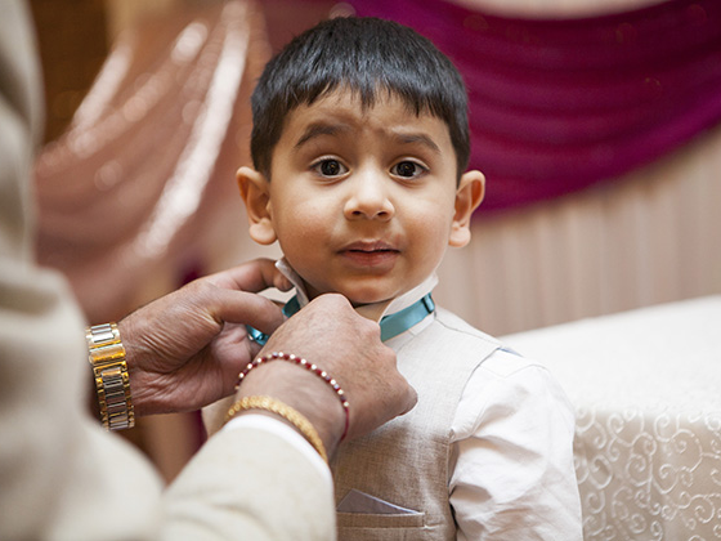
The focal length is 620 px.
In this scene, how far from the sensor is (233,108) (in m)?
2.67

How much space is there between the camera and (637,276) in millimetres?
2597

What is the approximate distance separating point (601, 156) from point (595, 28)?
504mm

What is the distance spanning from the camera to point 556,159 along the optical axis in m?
2.62

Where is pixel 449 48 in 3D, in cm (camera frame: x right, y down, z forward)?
(38, -93, 260)

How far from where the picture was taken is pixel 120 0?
10.1 feet

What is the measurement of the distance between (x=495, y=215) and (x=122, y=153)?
1.65m

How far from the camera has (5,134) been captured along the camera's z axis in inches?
14.9

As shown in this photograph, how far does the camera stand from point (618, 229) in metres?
2.63

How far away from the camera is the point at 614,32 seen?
96.3 inches

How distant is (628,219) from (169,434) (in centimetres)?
242

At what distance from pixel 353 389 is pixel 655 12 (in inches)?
93.3

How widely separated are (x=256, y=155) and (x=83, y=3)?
271 cm

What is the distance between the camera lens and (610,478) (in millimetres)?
1013

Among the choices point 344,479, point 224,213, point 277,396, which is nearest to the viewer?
point 277,396

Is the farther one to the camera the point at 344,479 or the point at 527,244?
the point at 527,244

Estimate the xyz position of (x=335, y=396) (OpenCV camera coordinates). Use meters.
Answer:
(-0.03, 0.13, 0.62)

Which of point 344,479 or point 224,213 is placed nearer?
point 344,479

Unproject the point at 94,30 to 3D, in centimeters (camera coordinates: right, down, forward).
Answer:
(-133, -120, 316)

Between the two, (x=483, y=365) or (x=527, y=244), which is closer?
(x=483, y=365)

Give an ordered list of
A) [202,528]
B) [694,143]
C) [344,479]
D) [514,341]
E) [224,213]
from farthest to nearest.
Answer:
[224,213]
[694,143]
[514,341]
[344,479]
[202,528]

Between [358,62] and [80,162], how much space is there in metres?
2.20

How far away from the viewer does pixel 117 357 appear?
0.93 m
